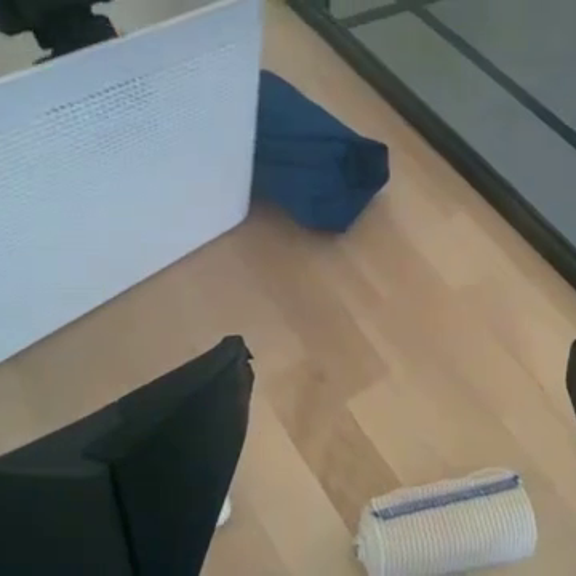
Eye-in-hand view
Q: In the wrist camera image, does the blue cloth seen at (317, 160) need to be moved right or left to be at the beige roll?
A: Right.
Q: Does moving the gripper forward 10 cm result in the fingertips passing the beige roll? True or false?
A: False.
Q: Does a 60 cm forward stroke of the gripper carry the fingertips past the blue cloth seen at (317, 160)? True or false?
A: True.
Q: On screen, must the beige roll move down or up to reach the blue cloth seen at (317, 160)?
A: Up.
